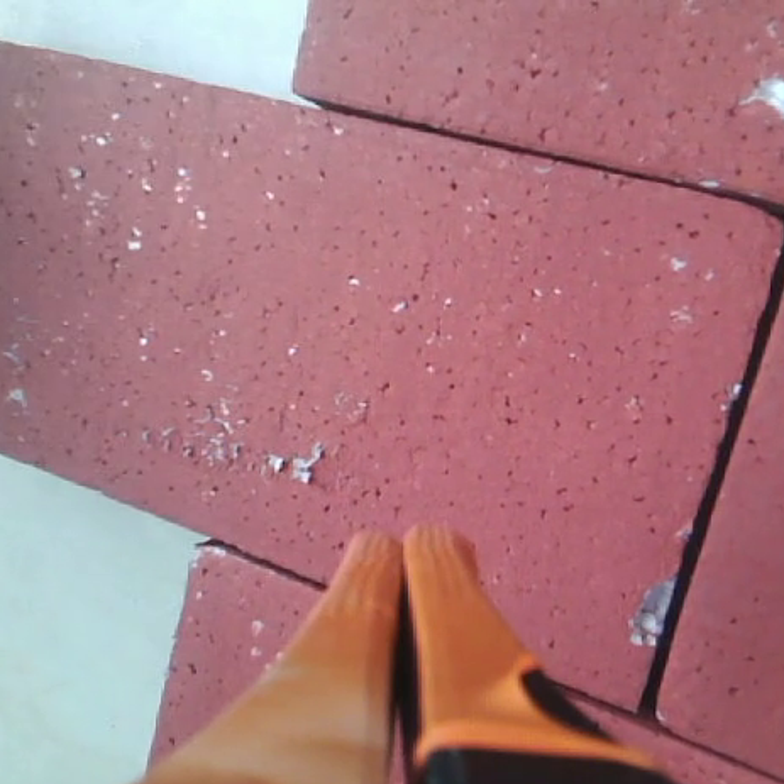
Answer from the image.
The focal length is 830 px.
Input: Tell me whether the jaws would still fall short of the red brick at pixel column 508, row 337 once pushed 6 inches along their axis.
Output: no
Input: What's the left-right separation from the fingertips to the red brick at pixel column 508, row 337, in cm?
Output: 2.5 centimetres right
